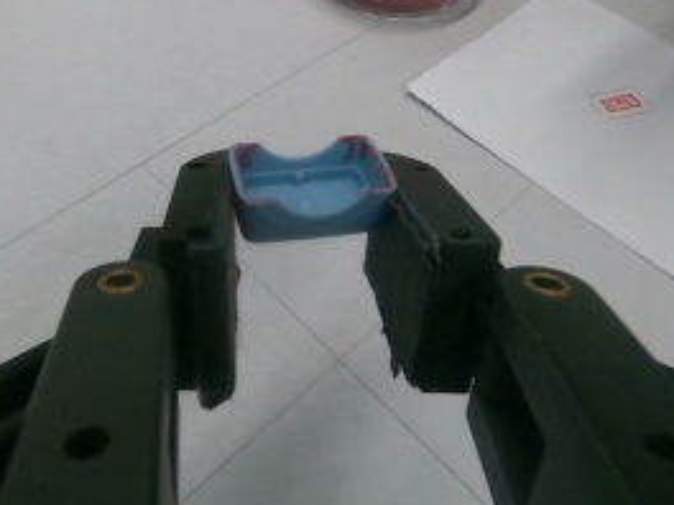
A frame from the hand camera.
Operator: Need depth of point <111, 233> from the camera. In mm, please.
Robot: 163 mm
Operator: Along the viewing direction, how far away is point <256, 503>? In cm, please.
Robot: 12.9 cm
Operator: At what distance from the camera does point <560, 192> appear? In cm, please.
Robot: 19.6 cm
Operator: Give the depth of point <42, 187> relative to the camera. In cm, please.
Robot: 16.8 cm
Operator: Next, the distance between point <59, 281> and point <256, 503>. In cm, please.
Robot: 8.3 cm
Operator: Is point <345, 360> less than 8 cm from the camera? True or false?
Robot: false
